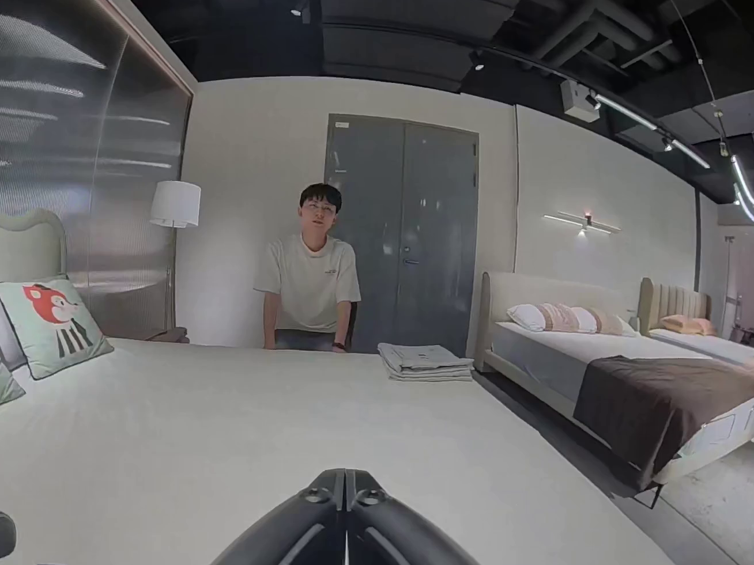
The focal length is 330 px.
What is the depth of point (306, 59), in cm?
242.6
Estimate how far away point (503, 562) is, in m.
0.330
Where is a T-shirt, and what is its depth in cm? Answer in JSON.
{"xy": [310, 281], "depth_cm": 148.5}
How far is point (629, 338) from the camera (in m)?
2.258
